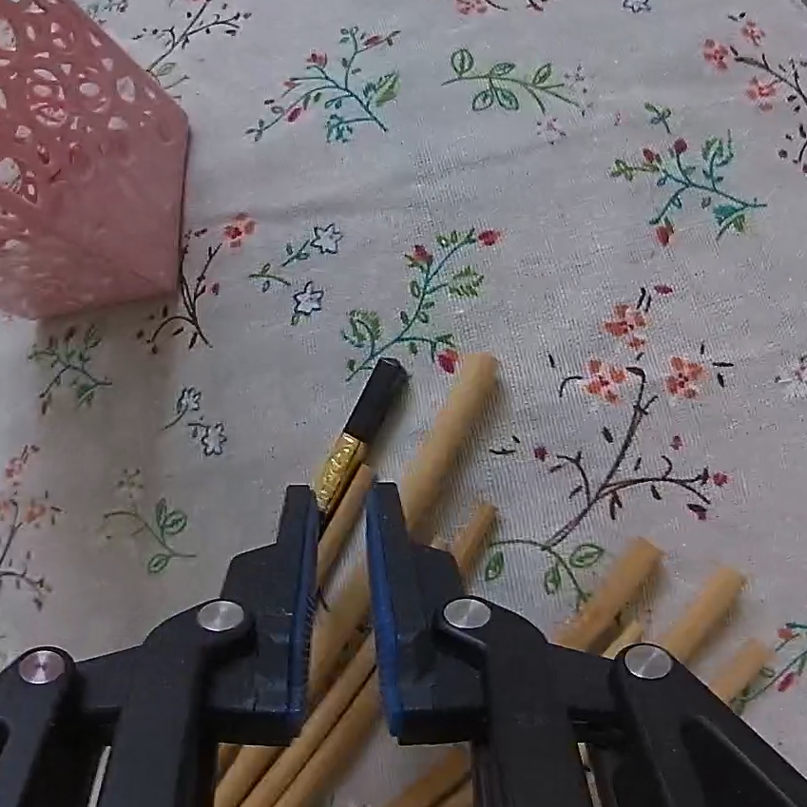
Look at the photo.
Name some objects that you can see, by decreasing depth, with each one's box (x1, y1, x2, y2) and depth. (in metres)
1. wooden stick: [218, 463, 375, 775], 0.137 m
2. wooden stick: [554, 537, 663, 650], 0.113 m
3. wooden stick: [658, 567, 747, 662], 0.104 m
4. wooden stick: [709, 639, 774, 703], 0.097 m

